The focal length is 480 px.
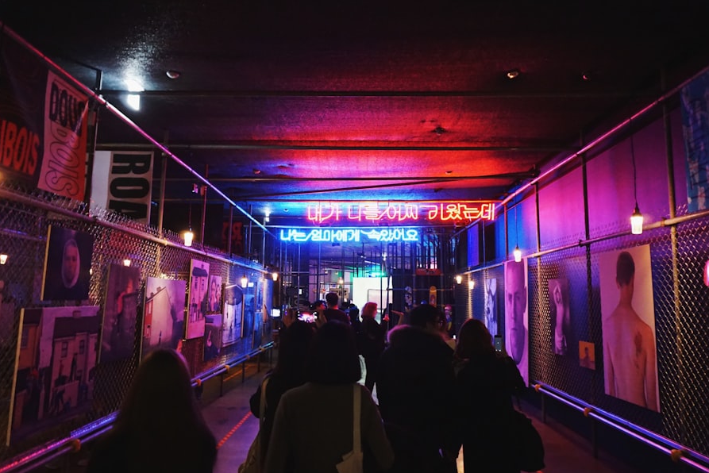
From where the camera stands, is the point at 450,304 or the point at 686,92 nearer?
the point at 686,92

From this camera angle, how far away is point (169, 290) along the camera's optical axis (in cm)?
650

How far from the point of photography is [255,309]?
1271 centimetres

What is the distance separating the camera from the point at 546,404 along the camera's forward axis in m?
9.13

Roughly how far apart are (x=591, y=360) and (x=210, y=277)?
619cm

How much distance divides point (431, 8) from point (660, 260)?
3.96 m

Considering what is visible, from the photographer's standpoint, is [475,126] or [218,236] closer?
[475,126]

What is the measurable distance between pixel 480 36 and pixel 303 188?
8222mm

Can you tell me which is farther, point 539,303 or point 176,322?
point 539,303

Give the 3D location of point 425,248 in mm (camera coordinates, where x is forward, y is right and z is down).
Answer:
(19836, 2920, 467)

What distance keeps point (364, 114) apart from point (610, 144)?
3.65 meters

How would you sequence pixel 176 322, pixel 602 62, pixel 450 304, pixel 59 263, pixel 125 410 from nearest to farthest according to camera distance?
pixel 125 410
pixel 59 263
pixel 602 62
pixel 176 322
pixel 450 304

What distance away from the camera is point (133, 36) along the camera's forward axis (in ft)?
16.8

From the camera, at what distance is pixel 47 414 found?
3.92 meters

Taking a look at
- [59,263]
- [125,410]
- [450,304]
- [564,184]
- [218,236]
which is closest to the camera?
[125,410]

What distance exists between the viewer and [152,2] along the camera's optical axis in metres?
4.47

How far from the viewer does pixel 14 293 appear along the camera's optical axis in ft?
12.4

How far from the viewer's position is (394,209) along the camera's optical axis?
12.5 m

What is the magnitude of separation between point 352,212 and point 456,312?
5009mm

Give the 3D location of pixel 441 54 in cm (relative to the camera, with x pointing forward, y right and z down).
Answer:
(538, 99, -207)

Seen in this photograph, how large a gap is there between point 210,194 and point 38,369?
10.0m

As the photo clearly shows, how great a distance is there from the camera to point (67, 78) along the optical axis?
4449mm

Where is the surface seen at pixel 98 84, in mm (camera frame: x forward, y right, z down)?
(5516, -2969, -1767)
